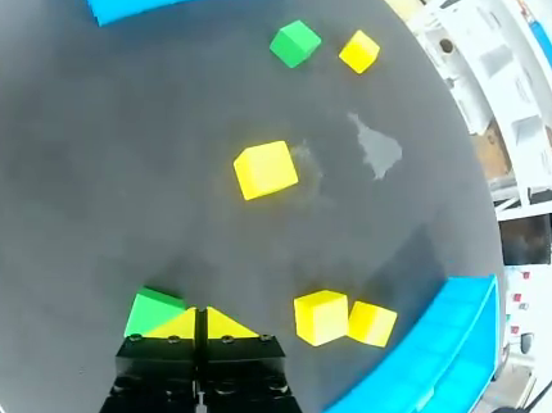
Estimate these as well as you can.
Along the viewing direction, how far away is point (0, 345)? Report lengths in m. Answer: about 0.106m
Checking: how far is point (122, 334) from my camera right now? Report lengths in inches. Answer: about 5.9in
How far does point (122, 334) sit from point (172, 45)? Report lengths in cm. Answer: about 23.2cm
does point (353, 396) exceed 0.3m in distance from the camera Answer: no
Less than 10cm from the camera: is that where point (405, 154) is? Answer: no
